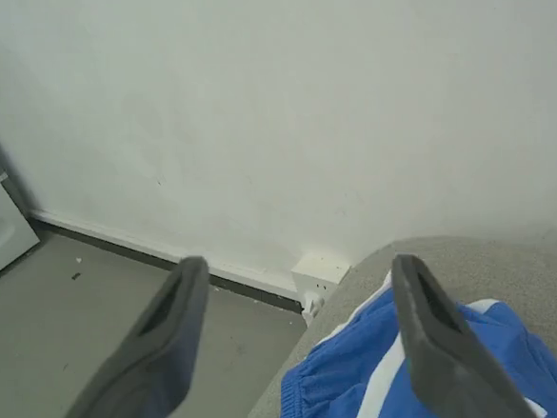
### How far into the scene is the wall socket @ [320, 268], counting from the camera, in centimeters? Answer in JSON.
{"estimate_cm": 78.3}

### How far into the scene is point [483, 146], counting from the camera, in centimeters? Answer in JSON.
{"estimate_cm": 47.4}

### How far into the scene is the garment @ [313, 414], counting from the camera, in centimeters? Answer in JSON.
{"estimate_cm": 30.7}

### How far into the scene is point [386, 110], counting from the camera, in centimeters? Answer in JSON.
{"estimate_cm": 51.2}

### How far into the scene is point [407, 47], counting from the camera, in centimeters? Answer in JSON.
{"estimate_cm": 44.6}

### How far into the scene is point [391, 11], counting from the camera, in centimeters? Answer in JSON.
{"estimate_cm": 43.2}

